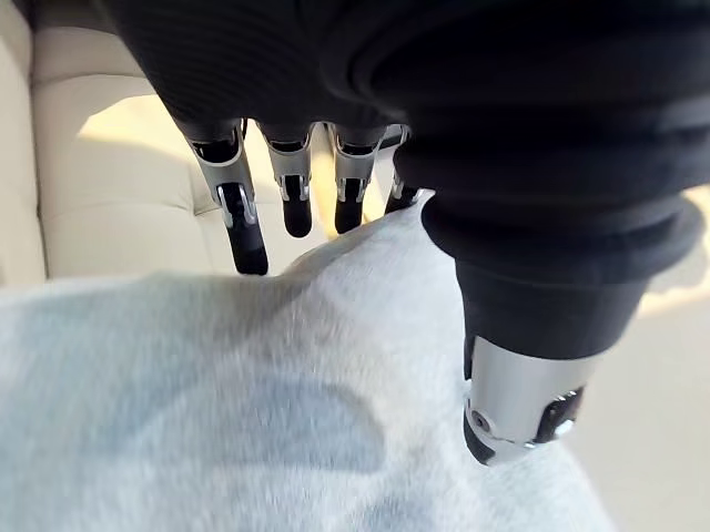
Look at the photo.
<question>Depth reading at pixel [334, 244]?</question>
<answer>5.9 inches</answer>
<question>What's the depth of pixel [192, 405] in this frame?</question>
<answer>4.8 inches</answer>
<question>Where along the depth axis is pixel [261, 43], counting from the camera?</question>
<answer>2.5 inches</answer>
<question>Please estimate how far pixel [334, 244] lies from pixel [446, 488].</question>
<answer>4.2 inches</answer>
